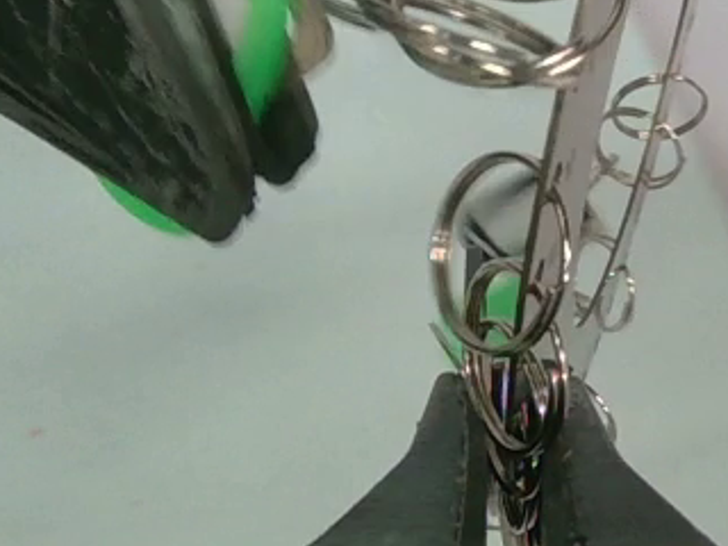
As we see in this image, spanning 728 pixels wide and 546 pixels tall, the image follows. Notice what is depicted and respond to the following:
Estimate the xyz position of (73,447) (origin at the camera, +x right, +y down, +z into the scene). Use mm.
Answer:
(-119, 73, 435)

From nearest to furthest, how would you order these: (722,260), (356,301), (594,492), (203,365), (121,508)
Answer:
(594,492) < (121,508) < (203,365) < (356,301) < (722,260)

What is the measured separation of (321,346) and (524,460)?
0.399m

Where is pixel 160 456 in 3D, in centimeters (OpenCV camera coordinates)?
(-8.7, 8.1, 44.9)

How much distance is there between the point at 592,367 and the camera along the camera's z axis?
1.906 feet

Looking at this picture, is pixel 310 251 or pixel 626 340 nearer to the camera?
pixel 310 251

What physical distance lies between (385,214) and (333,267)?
51 mm

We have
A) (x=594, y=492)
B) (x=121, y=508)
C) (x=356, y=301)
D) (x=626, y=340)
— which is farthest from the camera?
(x=626, y=340)

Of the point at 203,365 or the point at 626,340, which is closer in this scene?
the point at 203,365

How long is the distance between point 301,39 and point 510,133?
537 millimetres

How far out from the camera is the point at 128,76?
0.107m

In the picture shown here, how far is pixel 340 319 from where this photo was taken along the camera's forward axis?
0.518m

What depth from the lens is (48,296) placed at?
457mm

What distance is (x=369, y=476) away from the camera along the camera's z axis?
488 mm

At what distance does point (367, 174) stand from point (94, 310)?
17.5 cm

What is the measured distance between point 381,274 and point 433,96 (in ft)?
0.446

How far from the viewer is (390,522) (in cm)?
8.9

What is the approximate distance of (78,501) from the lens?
42.7cm

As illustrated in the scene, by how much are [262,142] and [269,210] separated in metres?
0.411

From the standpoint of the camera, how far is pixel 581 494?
9.3cm

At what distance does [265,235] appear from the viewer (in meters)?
0.518

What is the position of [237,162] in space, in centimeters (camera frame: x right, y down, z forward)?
(-1.4, -1.2, 11.4)
